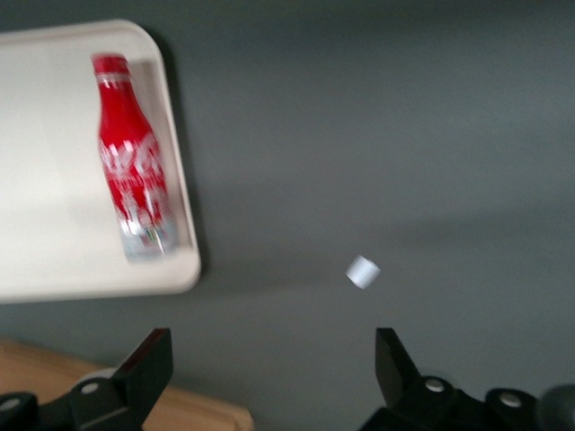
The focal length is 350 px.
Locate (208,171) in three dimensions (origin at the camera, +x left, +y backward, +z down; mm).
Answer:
(85, -355, -46)

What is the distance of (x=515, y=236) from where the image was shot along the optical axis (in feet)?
1.159

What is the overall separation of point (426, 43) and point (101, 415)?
0.348 meters

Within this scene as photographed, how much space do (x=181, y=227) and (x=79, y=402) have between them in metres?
0.289

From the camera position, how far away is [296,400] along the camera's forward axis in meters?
0.424

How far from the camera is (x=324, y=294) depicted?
0.383 meters

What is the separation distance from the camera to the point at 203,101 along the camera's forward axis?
336 mm

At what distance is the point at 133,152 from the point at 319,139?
0.173m

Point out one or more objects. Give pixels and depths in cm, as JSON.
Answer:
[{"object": "bottle", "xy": [132, 179], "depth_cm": 31.4}]

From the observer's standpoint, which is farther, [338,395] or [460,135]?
[338,395]

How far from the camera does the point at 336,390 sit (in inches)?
16.42

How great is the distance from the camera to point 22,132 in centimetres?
35.4

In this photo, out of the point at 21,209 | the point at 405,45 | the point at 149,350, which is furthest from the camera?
the point at 21,209

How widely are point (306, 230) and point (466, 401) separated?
10.79 inches

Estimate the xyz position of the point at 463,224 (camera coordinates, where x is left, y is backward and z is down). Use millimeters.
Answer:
(-175, -353, 8)

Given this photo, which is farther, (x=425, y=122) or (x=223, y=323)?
(x=223, y=323)

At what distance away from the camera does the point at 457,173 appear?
0.339 m

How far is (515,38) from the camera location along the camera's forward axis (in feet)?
0.999
